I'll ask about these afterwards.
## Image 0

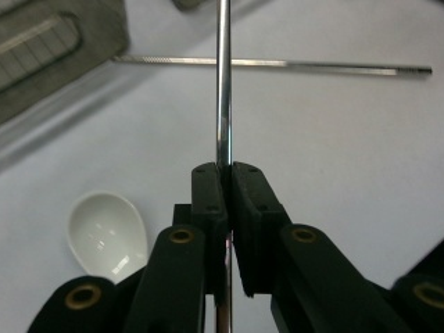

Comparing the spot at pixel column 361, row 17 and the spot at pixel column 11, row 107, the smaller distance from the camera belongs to the spot at pixel column 11, row 107.
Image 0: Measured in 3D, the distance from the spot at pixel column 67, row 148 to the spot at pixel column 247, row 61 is 0.139 metres.
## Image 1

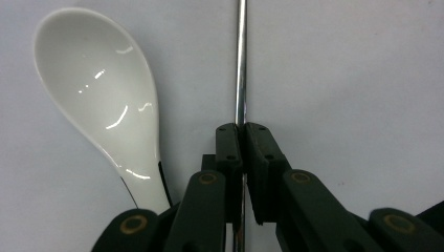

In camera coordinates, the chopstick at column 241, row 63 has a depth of 0.106 metres.
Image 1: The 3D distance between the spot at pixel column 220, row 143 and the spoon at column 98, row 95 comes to 0.066 metres.
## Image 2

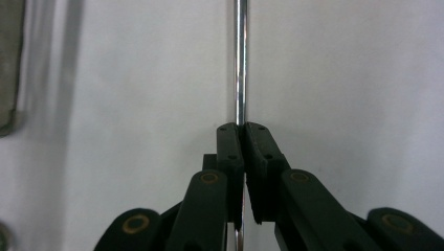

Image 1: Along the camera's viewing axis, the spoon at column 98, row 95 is 0.107 metres out.
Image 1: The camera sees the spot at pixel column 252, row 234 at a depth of 0.107 metres.
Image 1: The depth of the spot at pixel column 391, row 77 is 0.106 metres.
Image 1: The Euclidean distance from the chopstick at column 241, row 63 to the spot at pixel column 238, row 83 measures 0.009 metres.
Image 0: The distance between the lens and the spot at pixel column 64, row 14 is 0.140 metres.
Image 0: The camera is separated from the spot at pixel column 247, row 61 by 0.220 metres.
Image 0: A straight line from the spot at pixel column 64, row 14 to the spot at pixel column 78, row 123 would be 0.070 metres long.
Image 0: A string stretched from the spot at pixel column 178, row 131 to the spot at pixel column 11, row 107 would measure 0.102 metres.
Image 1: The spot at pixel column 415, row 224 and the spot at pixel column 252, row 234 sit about 0.072 metres from each other.
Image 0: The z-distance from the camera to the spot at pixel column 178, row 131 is 0.201 metres.
